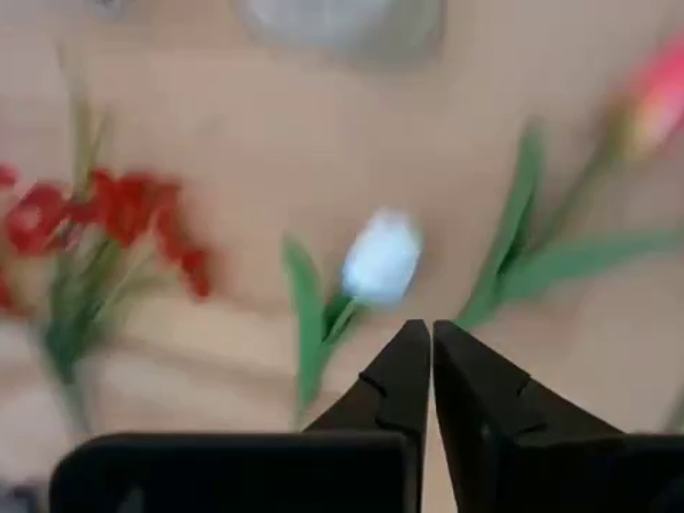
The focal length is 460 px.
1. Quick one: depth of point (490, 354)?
~3.3 inches
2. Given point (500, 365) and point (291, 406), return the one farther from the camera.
Point (291, 406)
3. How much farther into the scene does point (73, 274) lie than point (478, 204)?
~4.6 inches
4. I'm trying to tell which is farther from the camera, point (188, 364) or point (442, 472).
Point (188, 364)
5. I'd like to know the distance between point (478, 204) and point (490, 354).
~5.8 inches
